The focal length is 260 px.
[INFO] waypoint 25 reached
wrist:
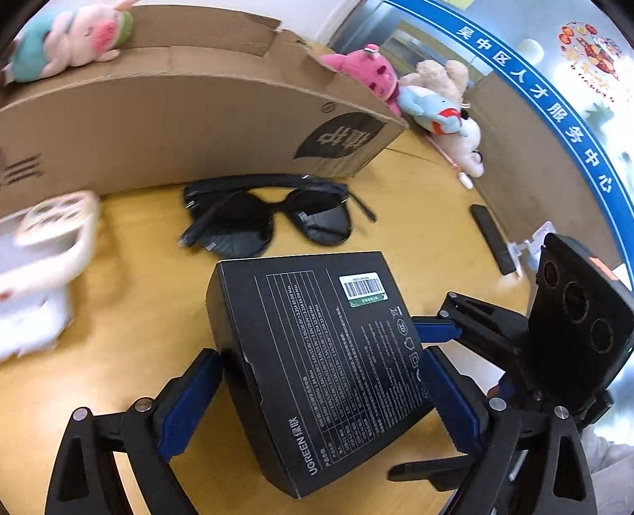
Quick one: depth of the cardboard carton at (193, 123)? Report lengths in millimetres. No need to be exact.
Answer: 127 millimeters.
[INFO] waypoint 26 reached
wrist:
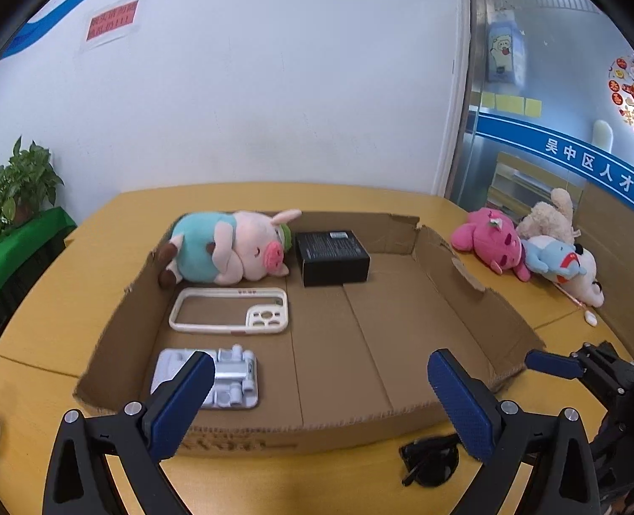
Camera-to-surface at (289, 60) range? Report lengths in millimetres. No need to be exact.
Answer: 695 millimeters.
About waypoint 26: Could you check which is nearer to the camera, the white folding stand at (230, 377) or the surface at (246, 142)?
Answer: The white folding stand at (230, 377).
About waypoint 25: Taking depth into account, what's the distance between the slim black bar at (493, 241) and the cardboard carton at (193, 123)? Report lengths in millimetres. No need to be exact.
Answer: 545 millimeters.
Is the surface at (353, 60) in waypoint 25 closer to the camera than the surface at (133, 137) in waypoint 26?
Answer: Yes.
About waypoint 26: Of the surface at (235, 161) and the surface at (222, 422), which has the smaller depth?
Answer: The surface at (222, 422).
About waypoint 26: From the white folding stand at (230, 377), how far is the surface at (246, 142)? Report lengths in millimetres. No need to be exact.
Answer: 818 millimeters.
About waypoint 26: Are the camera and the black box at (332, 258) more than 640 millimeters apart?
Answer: No.
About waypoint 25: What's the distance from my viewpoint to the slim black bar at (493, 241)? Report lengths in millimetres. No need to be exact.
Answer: 448 millimeters.
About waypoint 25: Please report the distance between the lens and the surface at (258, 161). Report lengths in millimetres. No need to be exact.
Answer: 187 millimeters.
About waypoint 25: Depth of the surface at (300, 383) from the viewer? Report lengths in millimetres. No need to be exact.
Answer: 91 millimeters.
